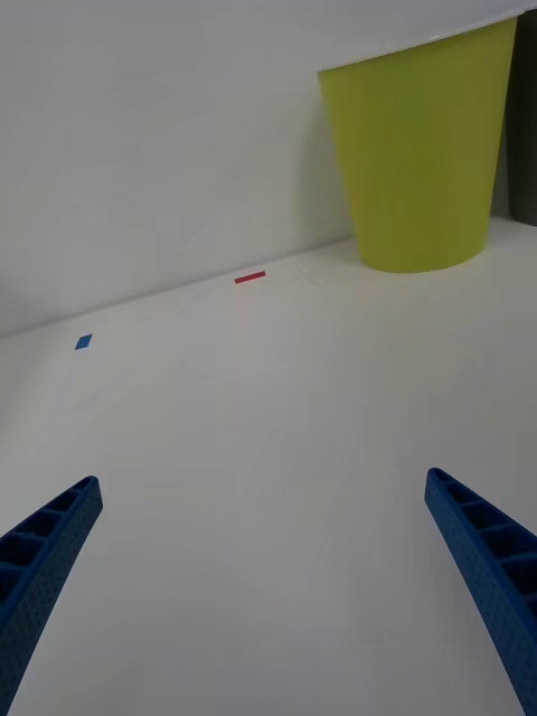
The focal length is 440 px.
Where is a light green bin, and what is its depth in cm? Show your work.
Position in the image: (420, 158)
Opposite edges: (416, 47), (467, 259)
Size in the image = √((467 - 416)² + (259 - 47)²) = 218 px
Physical size ≈ 23.0 cm
Distance from the camera = focal length × physical size / size in the image = 440 × 23.0 / 218 = 46.4 cm
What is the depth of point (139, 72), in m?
0.52
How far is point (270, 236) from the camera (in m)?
0.65
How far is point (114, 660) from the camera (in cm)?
21.3
